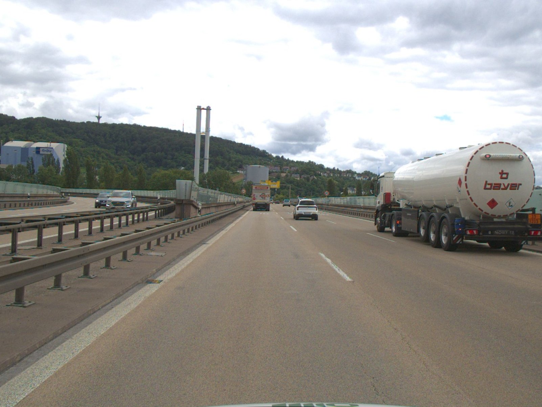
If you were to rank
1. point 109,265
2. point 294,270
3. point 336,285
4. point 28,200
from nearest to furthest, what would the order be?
1. point 336,285
2. point 109,265
3. point 294,270
4. point 28,200

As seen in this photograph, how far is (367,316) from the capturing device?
23.9 feet

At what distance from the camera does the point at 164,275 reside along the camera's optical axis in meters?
11.1

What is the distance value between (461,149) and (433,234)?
3.06 meters

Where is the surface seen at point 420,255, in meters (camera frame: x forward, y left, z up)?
(16.03, -4.42, -1.46)

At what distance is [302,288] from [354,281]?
1299 mm

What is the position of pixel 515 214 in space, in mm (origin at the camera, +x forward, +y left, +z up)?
(16104, -7292, -313)

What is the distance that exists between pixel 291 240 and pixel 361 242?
268cm

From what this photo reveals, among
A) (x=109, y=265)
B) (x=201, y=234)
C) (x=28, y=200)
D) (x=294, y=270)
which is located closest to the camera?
(x=109, y=265)

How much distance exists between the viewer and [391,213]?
27233mm

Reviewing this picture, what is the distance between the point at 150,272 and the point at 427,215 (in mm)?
12392

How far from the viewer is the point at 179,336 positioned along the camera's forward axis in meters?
6.22

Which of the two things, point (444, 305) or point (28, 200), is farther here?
point (28, 200)

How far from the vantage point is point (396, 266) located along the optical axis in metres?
13.1

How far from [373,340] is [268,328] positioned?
51.8 inches

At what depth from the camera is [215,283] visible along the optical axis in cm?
1024

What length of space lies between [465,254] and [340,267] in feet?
19.1

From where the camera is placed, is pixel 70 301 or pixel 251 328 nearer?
pixel 251 328

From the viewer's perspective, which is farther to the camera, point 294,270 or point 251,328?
point 294,270

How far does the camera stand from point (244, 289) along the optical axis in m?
9.57

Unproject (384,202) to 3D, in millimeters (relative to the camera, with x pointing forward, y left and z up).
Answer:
(28293, -5900, 36)

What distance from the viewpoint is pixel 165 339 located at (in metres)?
6.15

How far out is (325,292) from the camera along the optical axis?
30.5 ft
